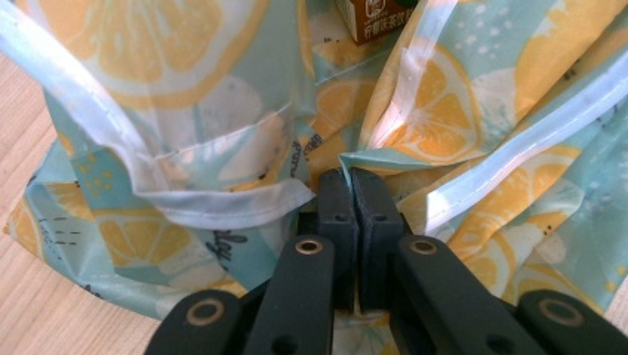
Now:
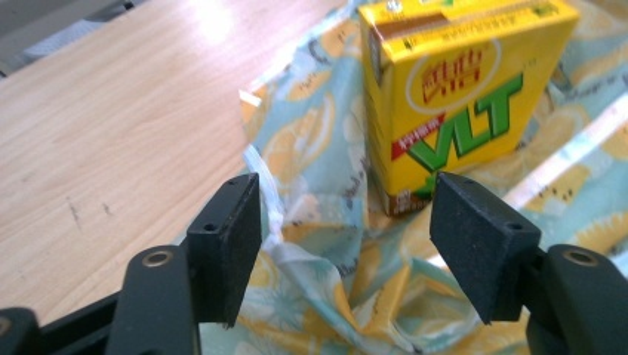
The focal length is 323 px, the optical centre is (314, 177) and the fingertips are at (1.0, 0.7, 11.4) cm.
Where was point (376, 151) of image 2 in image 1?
out of view
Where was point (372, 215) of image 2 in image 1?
[335, 47]
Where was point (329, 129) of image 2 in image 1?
out of view
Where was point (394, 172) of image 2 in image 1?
out of view
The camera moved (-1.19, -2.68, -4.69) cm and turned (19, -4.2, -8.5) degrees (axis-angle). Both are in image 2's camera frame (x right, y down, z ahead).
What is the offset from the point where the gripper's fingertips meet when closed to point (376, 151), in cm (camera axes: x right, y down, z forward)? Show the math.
Same point in image 1: out of view, so can't triangulate
Depth ≈ 16.2 cm
Right of the camera = (x - centre x) × depth / focal length = (376 - 314) × 16.2 / 323 = 3.1 cm
Down from the camera = (y - centre y) × depth / focal length = (151 - 177) × 16.2 / 323 = -1.3 cm
From the fingertips = (right, down, depth) - fingertips = (3.1, -1.3, 16.2) - (1.0, 0.7, 11.4) = (2.1, -2.0, 4.8) cm
Is that point where the fingertips would close? no
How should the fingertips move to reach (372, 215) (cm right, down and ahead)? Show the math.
Same point in image 1: (335, 47)
Lens distortion: small
With the camera's turn undone = (335, 47) rotated by (-19, 4.2, 8.5) degrees = (367, 165)
Shift in y = 165 - 215 = -50 px
Pixels from centre = 165 - 177 = -12 px
Depth = (focal length × move down - pixels from centre × move ahead) / shift = (323 × (-2.68) - (-12) × (-4.69)) / (-50) = (-865.64 - 56.28) / (-50) = -921.92 / (-50) = 18.4 cm
Right of the camera = (x - centre x) × depth / focal length = (372 - 314) × 18.4 / 323 = 3.3 cm
Down from the camera = (y - centre y) × depth / focal length = (215 - 177) × 18.4 / 323 = 2.2 cm
From the fingertips = (right, down, depth) - fingertips = (3.3, 2.2, 18.4) - (1.0, 0.7, 11.4) = (2.3, 1.5, 7.0) cm
Is that point where the fingertips would close? no
